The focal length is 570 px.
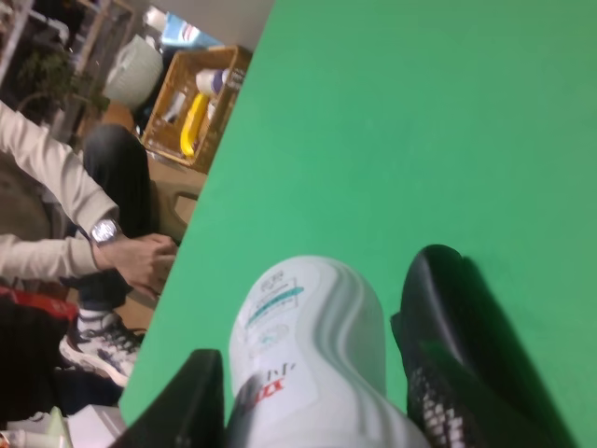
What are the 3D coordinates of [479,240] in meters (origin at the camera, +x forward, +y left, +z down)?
(0.371, -0.117, 0.010)

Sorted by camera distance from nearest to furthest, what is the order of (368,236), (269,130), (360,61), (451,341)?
(451,341) < (368,236) < (360,61) < (269,130)

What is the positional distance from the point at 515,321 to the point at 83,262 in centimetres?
79.9

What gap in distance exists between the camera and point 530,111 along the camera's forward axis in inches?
14.71

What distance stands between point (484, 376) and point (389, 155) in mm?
204

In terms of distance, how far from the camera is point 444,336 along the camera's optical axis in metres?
0.343

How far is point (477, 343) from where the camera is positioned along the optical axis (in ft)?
1.098

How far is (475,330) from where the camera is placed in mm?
340

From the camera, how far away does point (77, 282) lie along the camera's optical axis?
1005 millimetres

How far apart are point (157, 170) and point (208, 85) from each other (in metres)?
0.293

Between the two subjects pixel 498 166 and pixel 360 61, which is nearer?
pixel 498 166

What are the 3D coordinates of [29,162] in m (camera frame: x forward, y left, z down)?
(0.978, 0.461, -0.106)

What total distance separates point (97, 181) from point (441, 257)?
0.782 meters

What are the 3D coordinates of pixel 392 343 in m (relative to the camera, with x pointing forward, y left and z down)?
(0.404, -0.065, 0.084)

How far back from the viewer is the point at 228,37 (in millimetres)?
874

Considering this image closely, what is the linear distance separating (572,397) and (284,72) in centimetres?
45.2

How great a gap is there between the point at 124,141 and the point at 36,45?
1698 mm

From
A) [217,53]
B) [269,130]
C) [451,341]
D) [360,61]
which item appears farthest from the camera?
[217,53]

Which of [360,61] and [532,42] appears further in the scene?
[360,61]

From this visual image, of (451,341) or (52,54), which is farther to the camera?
(52,54)

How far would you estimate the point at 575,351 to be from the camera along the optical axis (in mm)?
303

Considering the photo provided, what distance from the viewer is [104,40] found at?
252.5 centimetres

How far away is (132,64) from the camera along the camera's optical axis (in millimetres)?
1055
